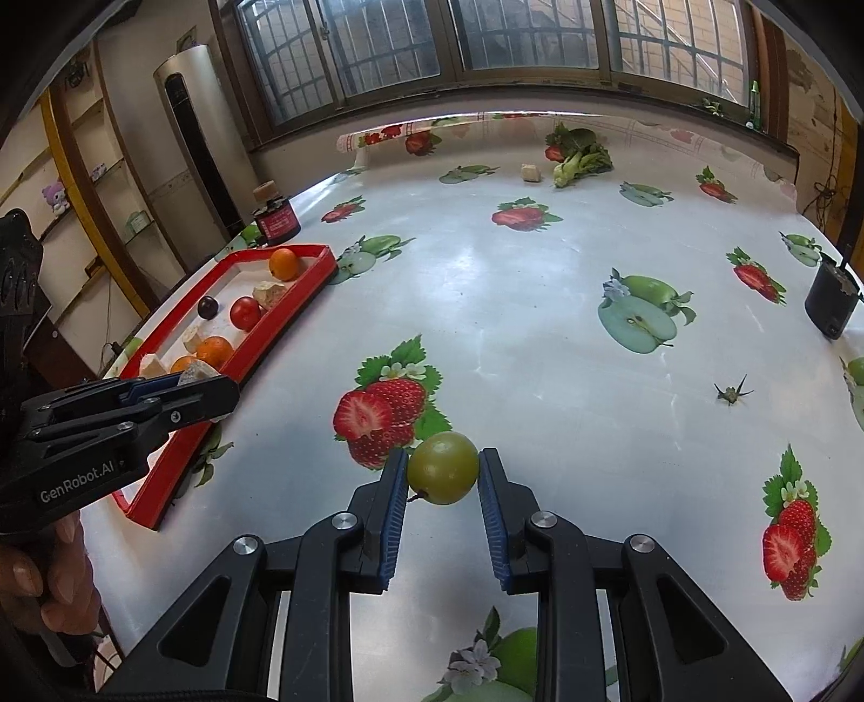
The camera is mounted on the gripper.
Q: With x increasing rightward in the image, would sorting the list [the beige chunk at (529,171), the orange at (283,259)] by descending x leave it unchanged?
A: Yes.
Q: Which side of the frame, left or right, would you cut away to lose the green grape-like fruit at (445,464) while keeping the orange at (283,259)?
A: Right.
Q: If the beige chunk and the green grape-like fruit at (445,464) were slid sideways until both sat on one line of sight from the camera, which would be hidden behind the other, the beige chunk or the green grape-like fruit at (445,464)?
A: The beige chunk.
